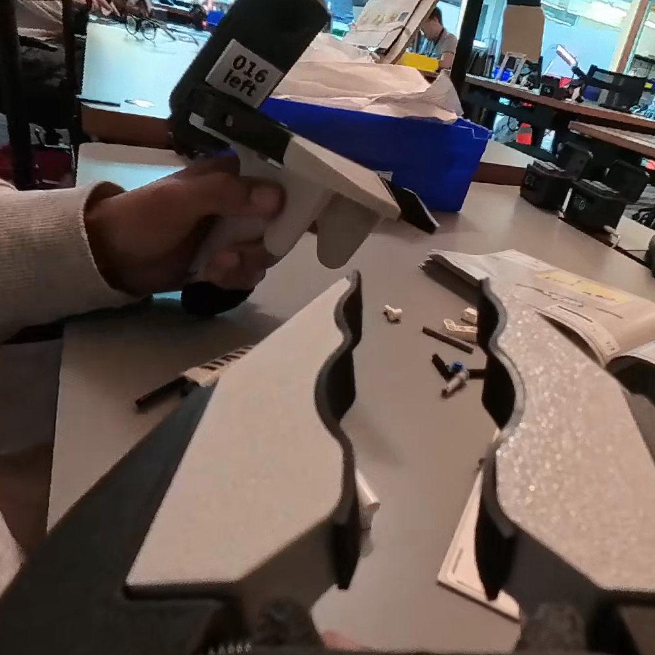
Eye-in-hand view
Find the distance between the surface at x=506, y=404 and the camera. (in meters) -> 0.095 meters.
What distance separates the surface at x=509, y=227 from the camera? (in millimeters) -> 627 millimeters.
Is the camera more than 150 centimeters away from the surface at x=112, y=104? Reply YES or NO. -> NO.
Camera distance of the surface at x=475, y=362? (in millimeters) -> 340 millimeters.
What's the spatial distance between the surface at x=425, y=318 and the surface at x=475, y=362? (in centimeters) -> 5.9 centimeters.
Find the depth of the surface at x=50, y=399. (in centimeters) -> 30.0 centimeters.
